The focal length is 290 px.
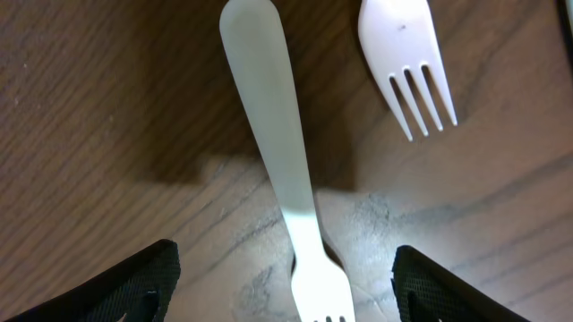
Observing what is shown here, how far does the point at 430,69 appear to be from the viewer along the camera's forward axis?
109 millimetres

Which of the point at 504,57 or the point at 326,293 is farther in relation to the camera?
the point at 326,293

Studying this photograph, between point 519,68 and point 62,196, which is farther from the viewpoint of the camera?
point 62,196

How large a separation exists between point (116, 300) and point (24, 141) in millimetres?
102

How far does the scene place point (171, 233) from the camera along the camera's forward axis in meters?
0.13

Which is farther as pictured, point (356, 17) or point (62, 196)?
point (62, 196)

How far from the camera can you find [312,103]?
0.374 feet

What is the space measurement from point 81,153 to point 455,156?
0.511ft

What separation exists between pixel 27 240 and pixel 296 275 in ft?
0.42

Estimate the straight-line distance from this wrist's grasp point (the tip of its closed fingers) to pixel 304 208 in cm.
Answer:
3.4

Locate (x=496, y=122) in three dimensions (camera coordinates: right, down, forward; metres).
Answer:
(0.083, -0.015, 0.112)

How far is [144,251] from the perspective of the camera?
8.6 cm

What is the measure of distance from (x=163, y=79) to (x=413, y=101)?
9.8cm

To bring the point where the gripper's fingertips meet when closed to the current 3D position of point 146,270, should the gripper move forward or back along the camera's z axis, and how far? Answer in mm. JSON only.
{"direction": "back", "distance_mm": 17}

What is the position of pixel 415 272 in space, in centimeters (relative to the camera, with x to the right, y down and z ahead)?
(3.7, 3.1, 8.0)

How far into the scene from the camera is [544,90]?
4.27 inches

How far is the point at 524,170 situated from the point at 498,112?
0.089 ft

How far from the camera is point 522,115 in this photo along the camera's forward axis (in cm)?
11.1

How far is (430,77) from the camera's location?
0.359 feet

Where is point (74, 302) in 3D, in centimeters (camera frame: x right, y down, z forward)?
(-4.4, 3.0, 6.1)

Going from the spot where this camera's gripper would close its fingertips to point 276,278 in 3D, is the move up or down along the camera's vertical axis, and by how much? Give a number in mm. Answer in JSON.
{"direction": "down", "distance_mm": 20}

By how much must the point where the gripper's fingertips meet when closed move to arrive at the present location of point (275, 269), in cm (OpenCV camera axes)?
(-0.4, 1.5, 3.8)

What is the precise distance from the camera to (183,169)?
0.12 meters

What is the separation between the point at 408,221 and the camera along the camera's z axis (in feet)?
0.41

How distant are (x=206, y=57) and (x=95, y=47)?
4.4 centimetres
